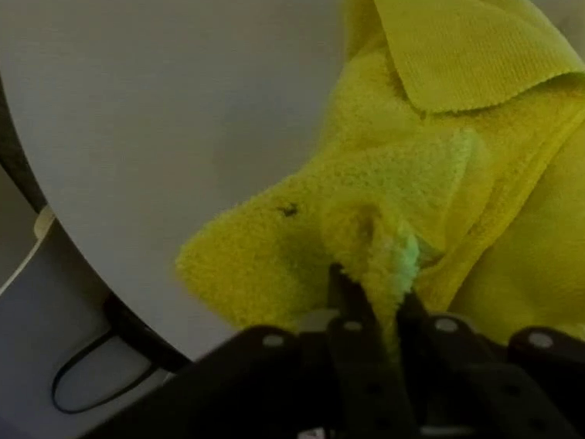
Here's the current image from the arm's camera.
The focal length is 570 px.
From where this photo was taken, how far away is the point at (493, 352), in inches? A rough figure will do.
About 5 in from the camera.
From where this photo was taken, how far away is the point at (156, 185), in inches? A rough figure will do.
About 27 in from the camera.
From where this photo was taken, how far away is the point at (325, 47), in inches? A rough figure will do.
About 19 in from the camera.
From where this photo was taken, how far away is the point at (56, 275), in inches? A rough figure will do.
About 41 in from the camera.
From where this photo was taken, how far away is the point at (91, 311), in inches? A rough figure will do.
About 45 in from the camera.
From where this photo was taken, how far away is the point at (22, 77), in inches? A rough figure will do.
About 24 in from the camera.
